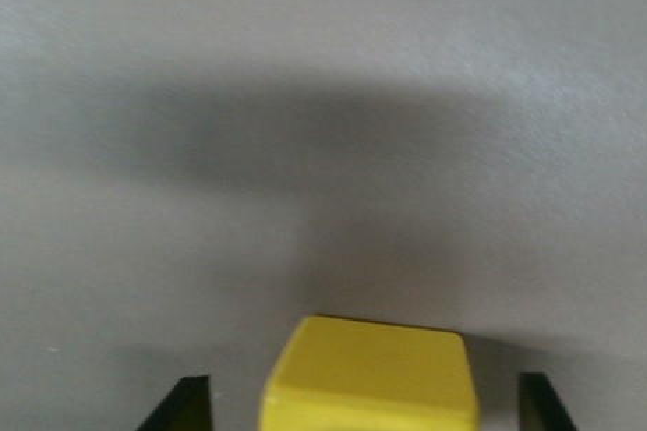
Input: Hey, is the yellow block located at <367, 430> within 9 centimetres of your fingertips right now? Write 1 for yes and 0 for no.
Output: 1
